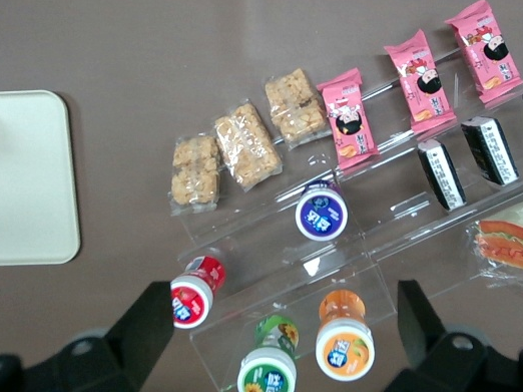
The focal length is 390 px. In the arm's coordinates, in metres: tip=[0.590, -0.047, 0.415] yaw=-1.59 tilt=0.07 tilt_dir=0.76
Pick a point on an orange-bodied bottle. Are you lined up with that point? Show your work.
Orange-bodied bottle: at (345, 343)
Where the gripper would land: (322, 165)
Gap right in the image ≈ 0.025 m
Gap up in the image ≈ -0.141 m
Image right, in the arm's axes = (cos(yaw), sin(yaw)) = (cos(-1.59), sin(-1.59)) = (-0.019, -1.000)
Image up, in the arm's axes = (-sin(yaw), cos(yaw)) = (1.000, -0.019)
Move = gap right · image right + gap up · image up = 0.025 · (-0.019, -1.000) + (-0.141) · (1.000, -0.019) = (-0.141, -0.022) m
Target = tip + move = (0.590, -0.047) + (-0.141, -0.022) = (0.449, -0.069) m
Distance to move = √((-0.141)² + (-0.022)²) = 0.143 m
Lined up (within 0.02 m)? 0.143 ≥ 0.02, so no
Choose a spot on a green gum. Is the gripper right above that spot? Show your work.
Green gum: at (270, 364)
Where the gripper would land: (322, 165)
Gap right in the image ≈ -0.046 m
Gap up in the image ≈ -0.162 m
Image right, in the arm's axes = (cos(yaw), sin(yaw)) = (cos(-1.59), sin(-1.59)) = (-0.019, -1.000)
Image up, in the arm's axes = (-sin(yaw), cos(yaw)) = (1.000, -0.019)
Move = gap right · image right + gap up · image up = -0.046 · (-0.019, -1.000) + (-0.162) · (1.000, -0.019) = (-0.161, 0.049) m
Target = tip + move = (0.590, -0.047) + (-0.161, 0.049) = (0.429, 0.002) m
Distance to move = √((-0.161)² + 0.049²) = 0.168 m
Lined up (within 0.02 m)? 0.168 ≥ 0.02, so no
